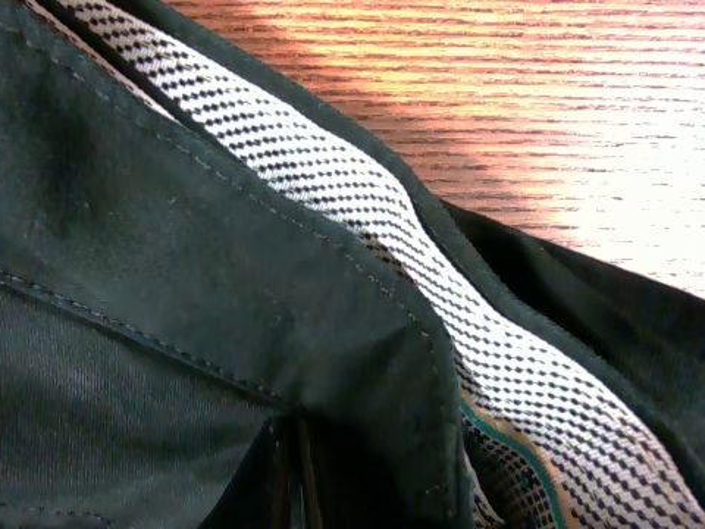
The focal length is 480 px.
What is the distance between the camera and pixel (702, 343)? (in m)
I'd say 0.097 m.
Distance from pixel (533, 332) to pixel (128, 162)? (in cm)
About 7.7 cm, straight-line.
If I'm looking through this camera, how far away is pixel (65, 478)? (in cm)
Depth: 10.1 cm.
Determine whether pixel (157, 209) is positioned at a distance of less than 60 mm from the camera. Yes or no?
no
